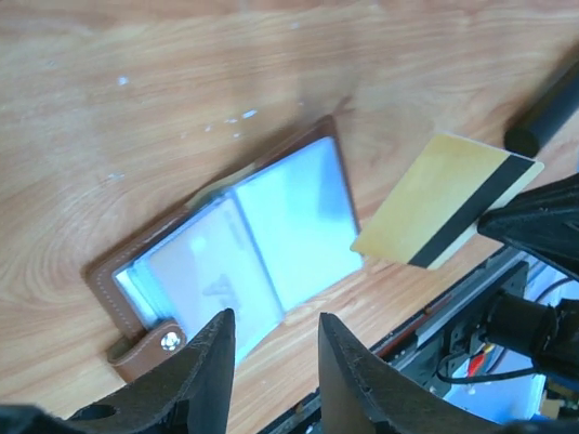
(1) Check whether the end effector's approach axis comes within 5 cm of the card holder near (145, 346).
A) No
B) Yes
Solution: A)
